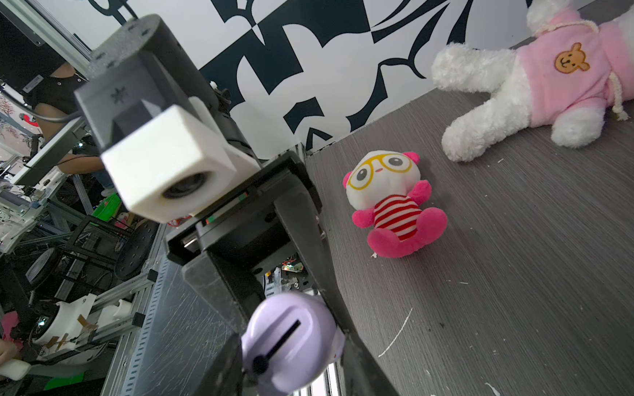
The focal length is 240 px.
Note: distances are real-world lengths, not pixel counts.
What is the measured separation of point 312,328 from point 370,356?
0.026 meters

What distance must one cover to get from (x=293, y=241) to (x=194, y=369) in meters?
0.477

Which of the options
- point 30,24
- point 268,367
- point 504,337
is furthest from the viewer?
point 30,24

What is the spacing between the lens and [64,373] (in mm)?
803

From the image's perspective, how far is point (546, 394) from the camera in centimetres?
26.1

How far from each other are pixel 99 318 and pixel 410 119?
3.271ft

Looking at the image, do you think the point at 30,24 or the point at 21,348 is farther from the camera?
the point at 21,348

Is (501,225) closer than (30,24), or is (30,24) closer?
(501,225)

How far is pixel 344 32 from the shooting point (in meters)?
0.550

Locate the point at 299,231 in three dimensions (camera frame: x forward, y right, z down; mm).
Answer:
(136, -10, 18)

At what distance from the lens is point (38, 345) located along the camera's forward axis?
0.600 m

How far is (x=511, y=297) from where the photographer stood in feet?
1.041

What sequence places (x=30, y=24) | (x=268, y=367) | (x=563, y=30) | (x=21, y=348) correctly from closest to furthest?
(x=268, y=367) → (x=563, y=30) → (x=30, y=24) → (x=21, y=348)

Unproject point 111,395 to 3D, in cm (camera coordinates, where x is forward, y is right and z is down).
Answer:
(50.2, -46.3, 41.4)

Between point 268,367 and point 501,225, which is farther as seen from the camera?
point 501,225

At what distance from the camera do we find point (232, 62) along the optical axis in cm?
55.8

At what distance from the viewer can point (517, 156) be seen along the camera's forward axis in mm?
413

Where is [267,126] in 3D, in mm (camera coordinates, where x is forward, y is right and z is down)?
(680, -143, -186)

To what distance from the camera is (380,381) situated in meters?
0.071

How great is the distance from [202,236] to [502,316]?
356mm

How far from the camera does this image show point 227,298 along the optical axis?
13.1 cm

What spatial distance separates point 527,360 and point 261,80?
649 millimetres

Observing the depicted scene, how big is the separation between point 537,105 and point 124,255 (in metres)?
1.562
